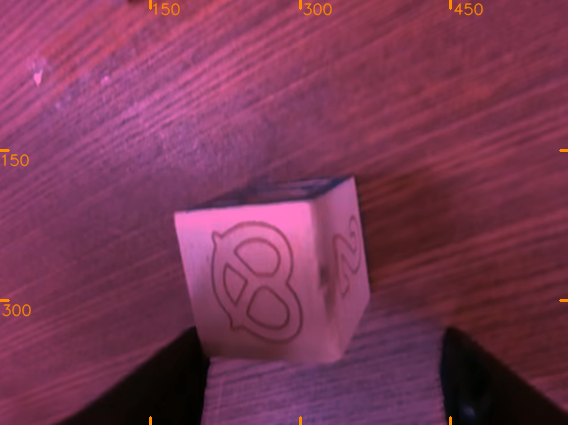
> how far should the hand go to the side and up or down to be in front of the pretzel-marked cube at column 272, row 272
Move 0.9 centimetres to the left and 2.8 centimetres up to align with the pretzel-marked cube at column 272, row 272.
